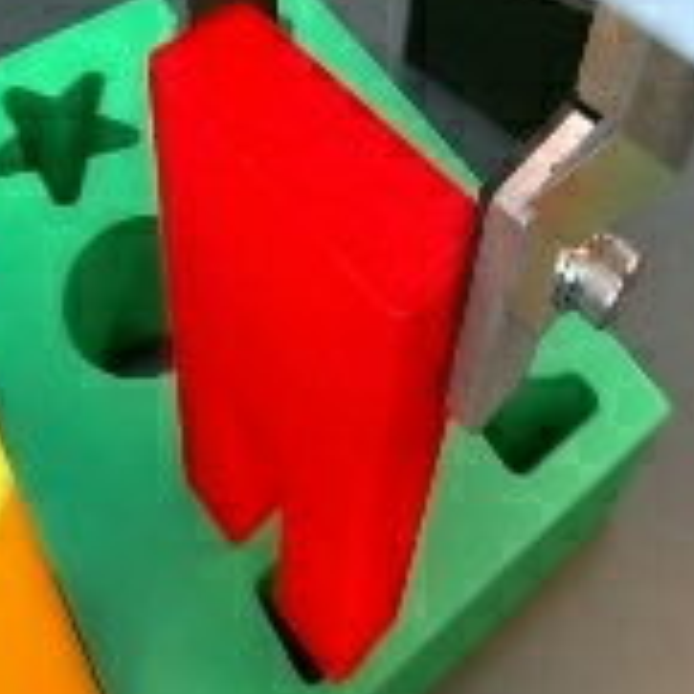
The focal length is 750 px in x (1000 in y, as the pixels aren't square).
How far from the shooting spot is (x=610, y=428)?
23.1cm

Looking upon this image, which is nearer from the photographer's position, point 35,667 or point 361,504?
point 35,667

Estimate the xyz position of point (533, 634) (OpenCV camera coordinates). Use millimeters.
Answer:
(62, 72, 250)

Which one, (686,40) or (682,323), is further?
(682,323)

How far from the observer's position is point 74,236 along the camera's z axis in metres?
0.246

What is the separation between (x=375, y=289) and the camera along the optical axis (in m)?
0.113

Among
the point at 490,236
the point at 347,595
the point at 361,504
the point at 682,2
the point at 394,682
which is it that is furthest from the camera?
the point at 394,682

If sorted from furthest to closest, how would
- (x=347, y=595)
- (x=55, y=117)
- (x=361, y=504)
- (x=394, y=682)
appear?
(x=55, y=117), (x=394, y=682), (x=347, y=595), (x=361, y=504)

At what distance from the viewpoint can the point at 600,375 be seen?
24.0cm

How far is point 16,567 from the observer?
0.097 meters

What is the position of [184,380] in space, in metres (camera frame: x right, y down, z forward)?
(-0.039, 0.006, 0.179)

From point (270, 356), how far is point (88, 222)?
5.25 inches

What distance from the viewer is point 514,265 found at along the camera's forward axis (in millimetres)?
110

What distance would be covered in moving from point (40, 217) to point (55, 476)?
0.256 feet

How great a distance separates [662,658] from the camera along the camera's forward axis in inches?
9.87

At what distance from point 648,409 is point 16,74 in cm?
24.3

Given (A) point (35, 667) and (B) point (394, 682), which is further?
(B) point (394, 682)

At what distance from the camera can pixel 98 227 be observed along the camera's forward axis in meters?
0.249

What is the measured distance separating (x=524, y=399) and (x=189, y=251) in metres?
0.136

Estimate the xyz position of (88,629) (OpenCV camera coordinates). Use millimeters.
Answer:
(-66, 54, 185)

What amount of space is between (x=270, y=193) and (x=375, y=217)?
0.058 feet

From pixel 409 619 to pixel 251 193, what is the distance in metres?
0.105

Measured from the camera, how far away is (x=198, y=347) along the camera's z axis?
0.166 meters
